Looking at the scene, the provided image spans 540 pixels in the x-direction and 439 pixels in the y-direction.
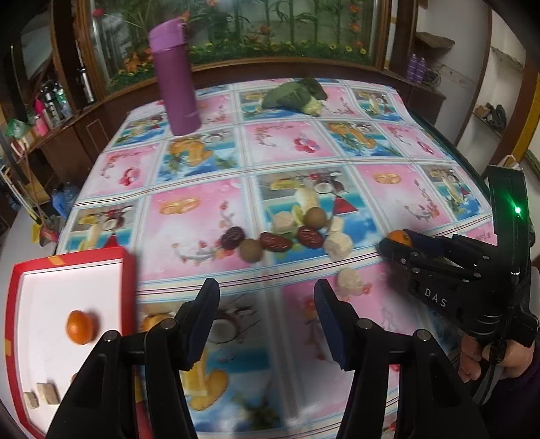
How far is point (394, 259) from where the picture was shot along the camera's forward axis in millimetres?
171

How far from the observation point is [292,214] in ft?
0.763

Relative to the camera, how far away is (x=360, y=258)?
198mm

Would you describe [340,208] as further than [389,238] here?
Yes

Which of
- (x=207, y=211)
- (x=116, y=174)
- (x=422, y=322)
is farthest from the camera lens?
(x=116, y=174)

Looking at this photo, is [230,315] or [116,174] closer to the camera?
[230,315]

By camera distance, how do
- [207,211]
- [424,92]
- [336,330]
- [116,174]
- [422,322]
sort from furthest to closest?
[424,92], [116,174], [207,211], [422,322], [336,330]

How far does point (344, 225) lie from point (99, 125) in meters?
1.479

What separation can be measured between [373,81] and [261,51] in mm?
730

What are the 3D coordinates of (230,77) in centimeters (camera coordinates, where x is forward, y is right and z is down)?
(97.3, -21.8, -79.9)

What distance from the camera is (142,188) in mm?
265

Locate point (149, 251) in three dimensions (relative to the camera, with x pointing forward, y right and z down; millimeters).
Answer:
(203, -133, 34)

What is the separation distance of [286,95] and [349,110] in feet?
0.512

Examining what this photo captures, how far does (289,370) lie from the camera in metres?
0.136

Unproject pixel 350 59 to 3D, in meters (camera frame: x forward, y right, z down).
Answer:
(0.982, 0.509, -1.021)

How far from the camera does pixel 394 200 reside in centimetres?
24.7

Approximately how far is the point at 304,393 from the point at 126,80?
59.00 inches

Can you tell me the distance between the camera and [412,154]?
1.063 feet

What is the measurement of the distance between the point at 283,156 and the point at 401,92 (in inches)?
53.95

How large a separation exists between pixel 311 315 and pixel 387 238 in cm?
10.5

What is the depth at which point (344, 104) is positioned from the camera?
1.425ft

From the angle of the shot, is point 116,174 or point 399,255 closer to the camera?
point 399,255

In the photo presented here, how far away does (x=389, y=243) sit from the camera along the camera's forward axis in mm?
180
